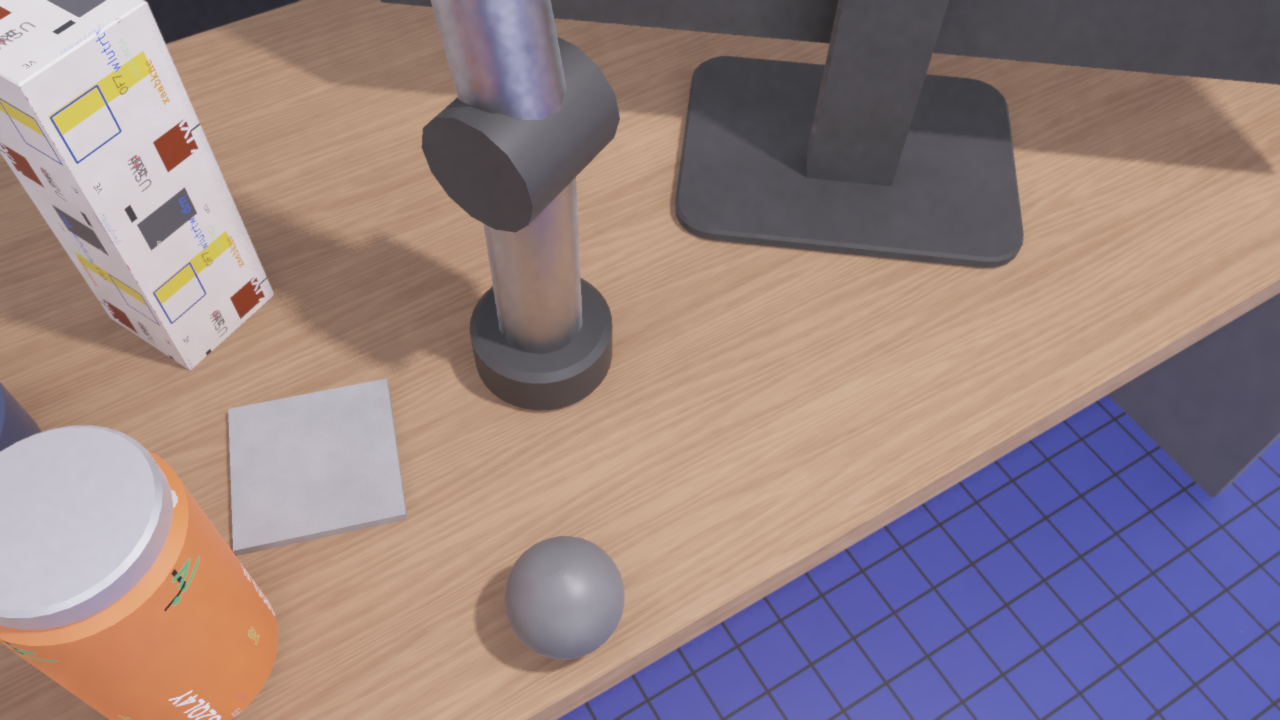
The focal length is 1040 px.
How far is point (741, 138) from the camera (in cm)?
69.4
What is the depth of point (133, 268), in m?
0.52
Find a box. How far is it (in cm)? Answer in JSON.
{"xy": [125, 171], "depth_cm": 48.7}
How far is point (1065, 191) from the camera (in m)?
0.69
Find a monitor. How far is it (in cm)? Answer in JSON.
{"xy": [871, 104], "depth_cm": 61.9}
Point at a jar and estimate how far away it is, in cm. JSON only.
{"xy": [125, 582], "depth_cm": 36.6}
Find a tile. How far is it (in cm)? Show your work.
Position in the image: (314, 466)
Edges: (231, 482), (397, 450)
Apparent size = √((397 − 231)² + (482 − 450)²) = 169 px
True size ≈ 8.7 cm
Depth = focal length × true size ÷ apparent size = 1040 × 8.7 ÷ 169 = 53.5 cm
